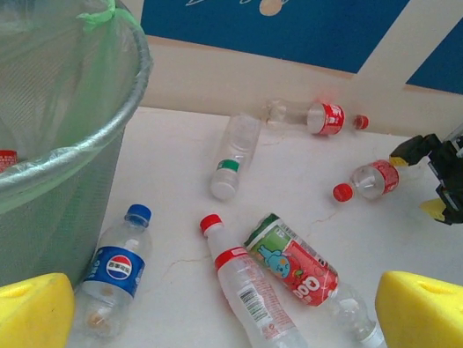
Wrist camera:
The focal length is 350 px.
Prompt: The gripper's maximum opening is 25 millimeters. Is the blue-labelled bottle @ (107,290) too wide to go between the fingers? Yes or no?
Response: Yes

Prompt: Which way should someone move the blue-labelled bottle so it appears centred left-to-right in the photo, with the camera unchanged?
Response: right

